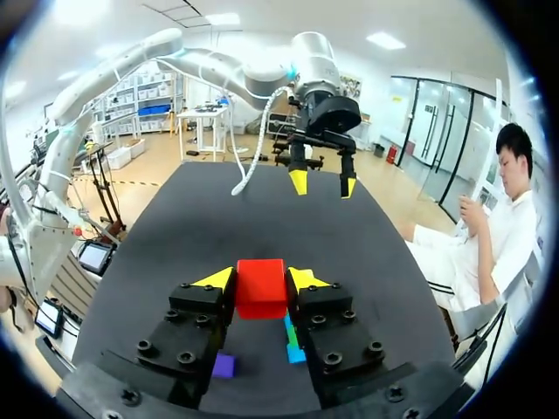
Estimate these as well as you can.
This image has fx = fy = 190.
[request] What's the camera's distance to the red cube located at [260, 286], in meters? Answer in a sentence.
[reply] The red cube located at [260, 286] sits 0.096 meters from the camera.
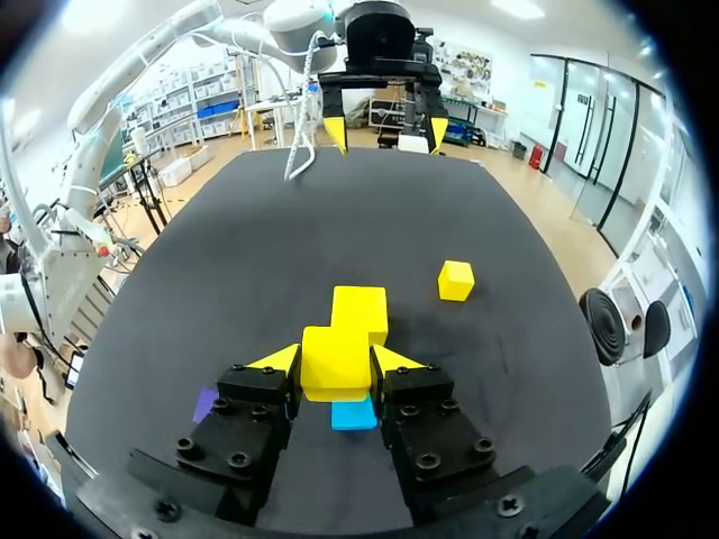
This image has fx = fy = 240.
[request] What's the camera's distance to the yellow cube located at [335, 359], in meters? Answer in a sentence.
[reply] The yellow cube located at [335, 359] sits 0.098 meters from the camera.
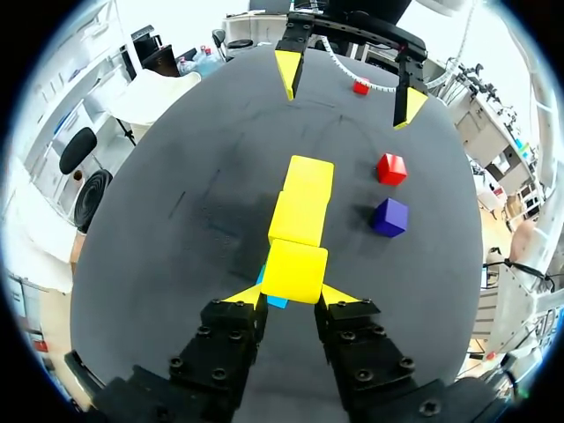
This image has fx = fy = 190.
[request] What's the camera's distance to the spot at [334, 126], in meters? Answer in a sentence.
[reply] The spot at [334, 126] sits 0.271 meters from the camera.
